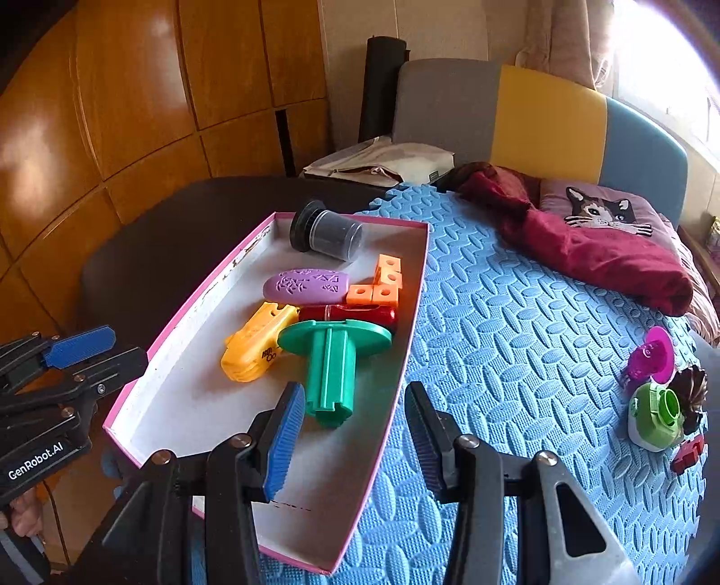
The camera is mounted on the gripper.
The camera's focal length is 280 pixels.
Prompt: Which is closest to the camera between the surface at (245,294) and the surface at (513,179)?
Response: The surface at (245,294).

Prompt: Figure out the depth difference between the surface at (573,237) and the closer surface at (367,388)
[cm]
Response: 7.2 cm.

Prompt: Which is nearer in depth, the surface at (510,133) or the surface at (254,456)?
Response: The surface at (254,456).

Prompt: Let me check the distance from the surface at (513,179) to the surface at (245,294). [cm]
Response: 60.3 cm.

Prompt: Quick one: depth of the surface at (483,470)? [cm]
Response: 6.2 cm.

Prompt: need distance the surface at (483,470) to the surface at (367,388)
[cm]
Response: 12.0 cm.

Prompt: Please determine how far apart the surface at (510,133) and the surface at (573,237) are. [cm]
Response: 63.8 cm.

